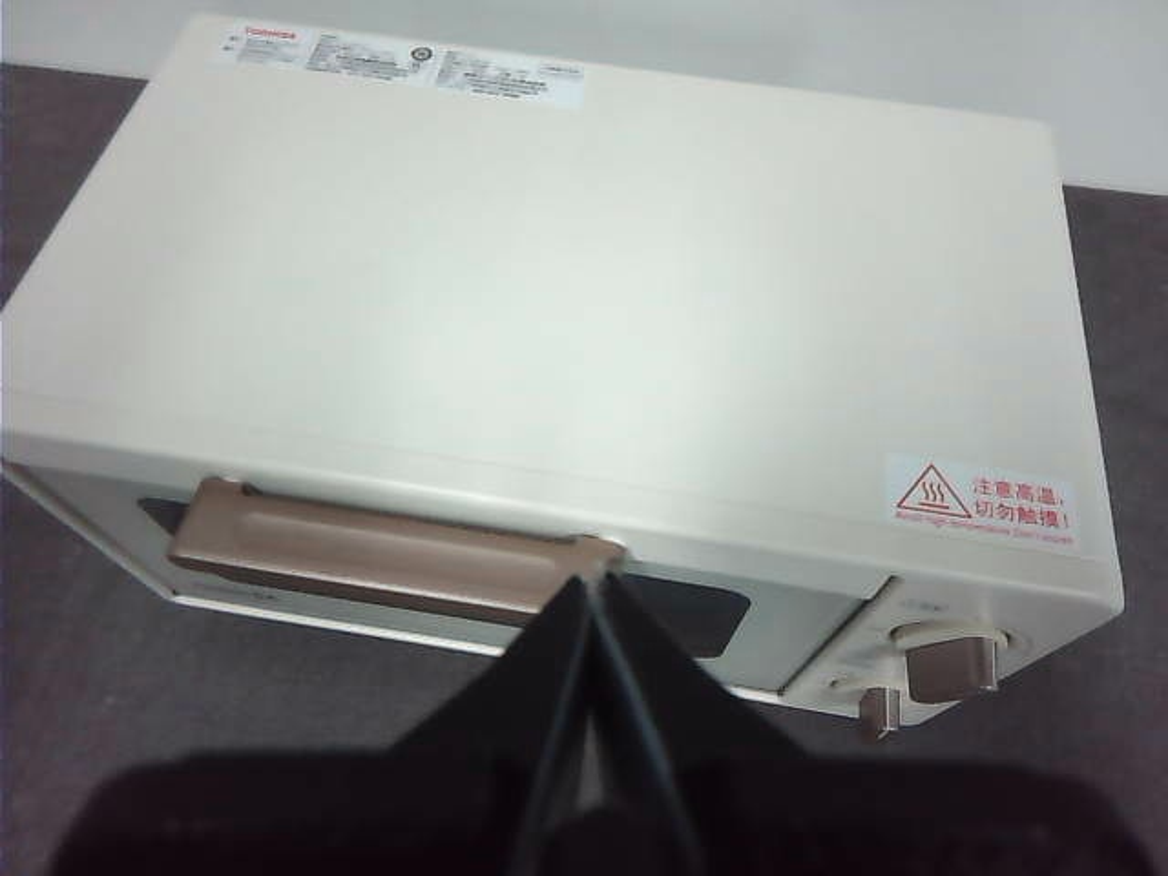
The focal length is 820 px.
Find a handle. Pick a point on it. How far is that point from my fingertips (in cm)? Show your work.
Where the fingertips would meet: at (597, 594), depth ≈ 13.4 cm
Handle: at (245, 537), depth ≈ 24.7 cm
Forward = object depth − fingertip depth = 24.7 − 13.4 = 11.3 cm
Right of the fingertips ≈ -10.5 cm
Down from the fingertips ≈ 0.5 cm
Total distance = √(forward² + right² + down²) = √(11.3² + (-10.5)² + 0.5²) = 15.4 cm
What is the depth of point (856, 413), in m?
0.26
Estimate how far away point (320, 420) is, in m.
0.25
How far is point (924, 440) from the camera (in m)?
0.26
